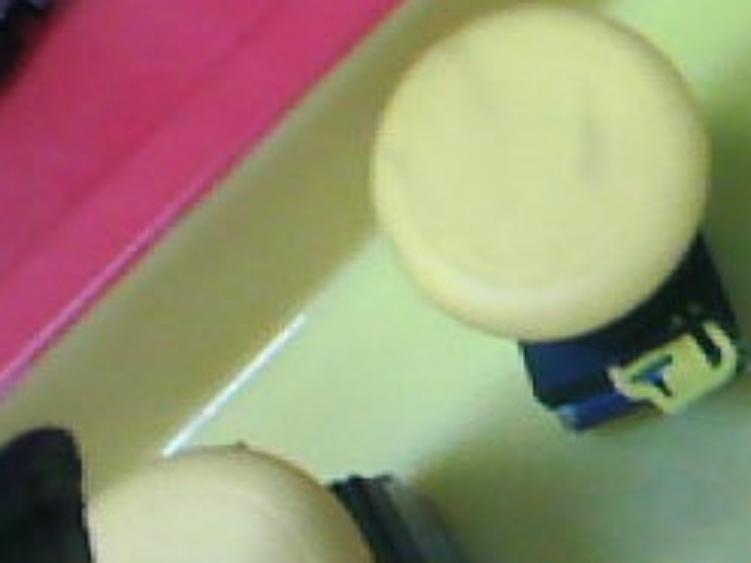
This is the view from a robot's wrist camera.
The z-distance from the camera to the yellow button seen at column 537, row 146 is seventeen centimetres.
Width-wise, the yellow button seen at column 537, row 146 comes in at four centimetres.
